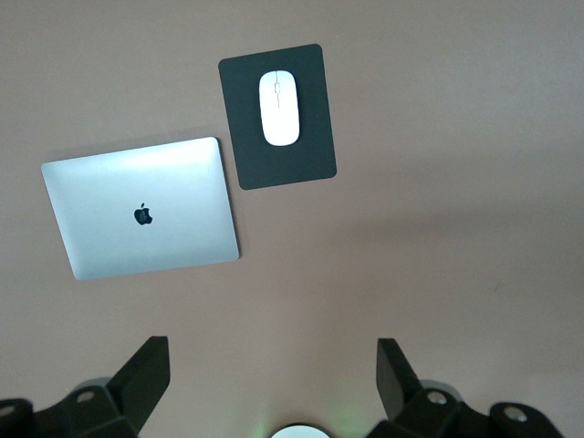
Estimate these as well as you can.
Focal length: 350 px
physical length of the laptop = 305 mm
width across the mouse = 58 mm
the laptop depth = 598 mm
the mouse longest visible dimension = 114 mm
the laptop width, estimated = 209 mm
